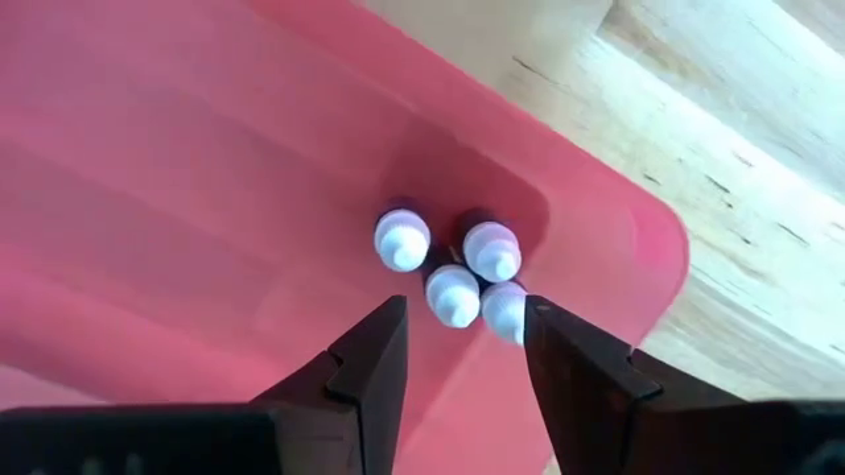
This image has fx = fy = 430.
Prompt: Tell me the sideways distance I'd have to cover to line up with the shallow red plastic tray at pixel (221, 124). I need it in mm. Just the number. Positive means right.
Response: -84

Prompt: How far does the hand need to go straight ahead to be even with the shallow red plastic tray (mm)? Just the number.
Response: 61

